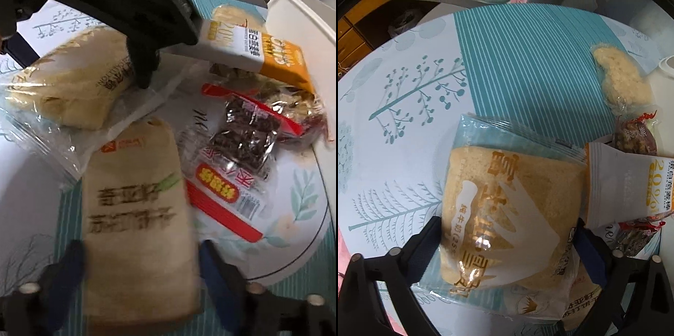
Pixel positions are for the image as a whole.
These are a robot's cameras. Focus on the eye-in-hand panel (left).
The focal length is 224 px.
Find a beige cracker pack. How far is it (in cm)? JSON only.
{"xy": [136, 245], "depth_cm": 11.5}
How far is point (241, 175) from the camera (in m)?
0.14
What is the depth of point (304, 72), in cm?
11.2
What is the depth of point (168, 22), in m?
0.10
